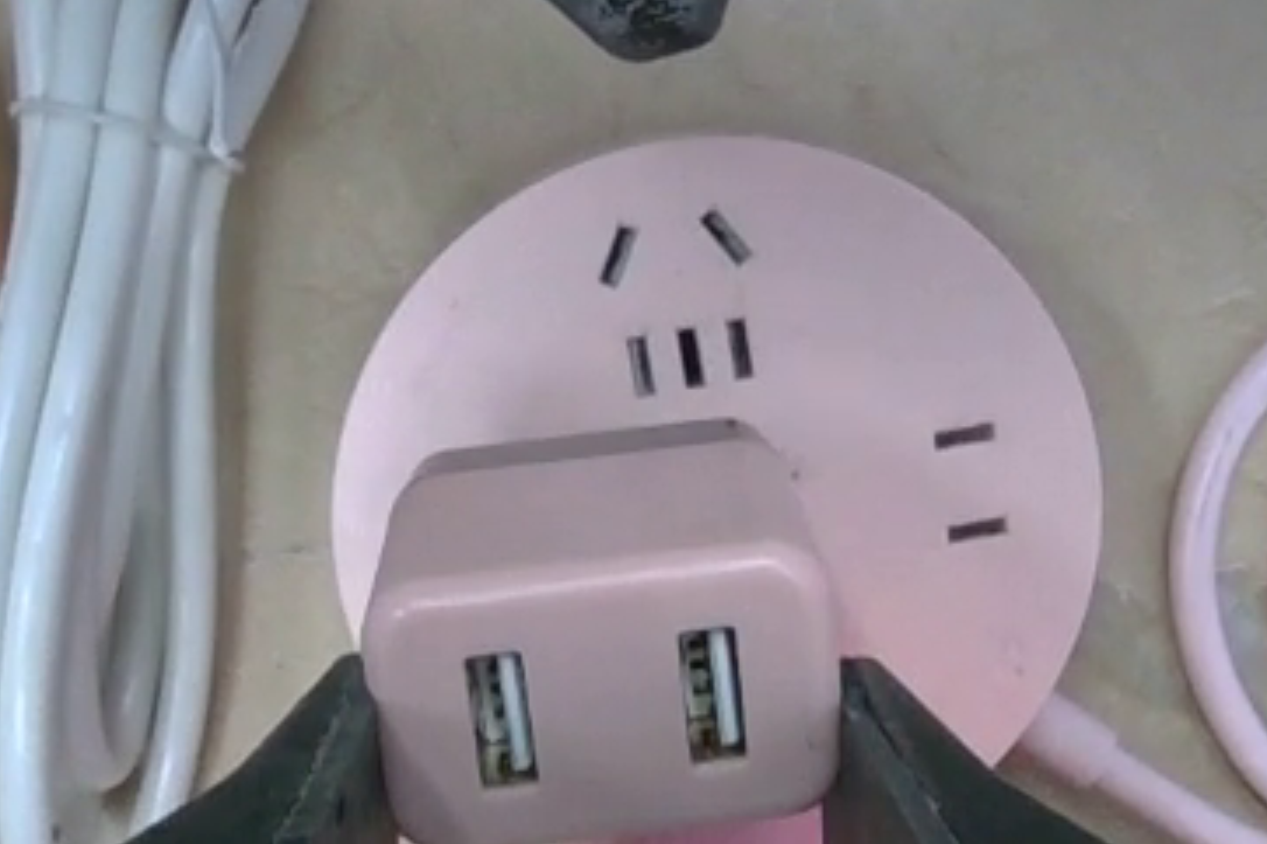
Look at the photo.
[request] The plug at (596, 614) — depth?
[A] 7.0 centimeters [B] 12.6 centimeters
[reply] B
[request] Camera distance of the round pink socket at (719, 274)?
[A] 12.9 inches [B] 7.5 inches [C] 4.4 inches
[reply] B
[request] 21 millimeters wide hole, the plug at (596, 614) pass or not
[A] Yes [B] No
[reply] B
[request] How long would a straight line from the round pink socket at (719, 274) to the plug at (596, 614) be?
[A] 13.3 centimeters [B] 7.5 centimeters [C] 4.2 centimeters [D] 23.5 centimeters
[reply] B
